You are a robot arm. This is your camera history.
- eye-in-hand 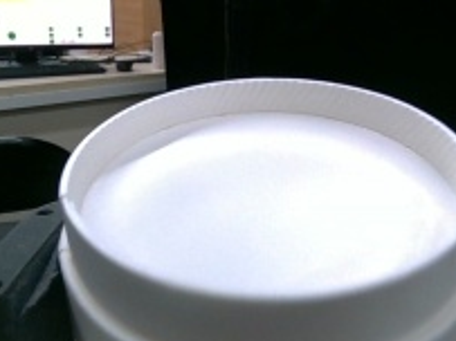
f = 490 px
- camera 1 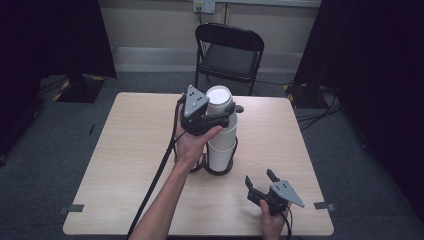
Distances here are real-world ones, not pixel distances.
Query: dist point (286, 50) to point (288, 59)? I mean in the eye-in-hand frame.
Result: 0.03 m
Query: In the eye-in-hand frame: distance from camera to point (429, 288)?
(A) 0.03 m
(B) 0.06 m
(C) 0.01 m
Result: B
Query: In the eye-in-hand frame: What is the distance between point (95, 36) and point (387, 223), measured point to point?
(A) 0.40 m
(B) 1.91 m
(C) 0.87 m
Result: B
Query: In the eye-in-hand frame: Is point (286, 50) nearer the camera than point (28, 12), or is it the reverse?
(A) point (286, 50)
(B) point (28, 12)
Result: A
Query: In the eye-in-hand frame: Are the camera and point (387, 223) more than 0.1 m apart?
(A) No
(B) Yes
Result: A
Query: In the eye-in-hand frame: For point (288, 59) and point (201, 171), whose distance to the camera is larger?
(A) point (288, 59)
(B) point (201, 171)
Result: A
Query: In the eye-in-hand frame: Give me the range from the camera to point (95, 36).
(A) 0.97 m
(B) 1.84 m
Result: B
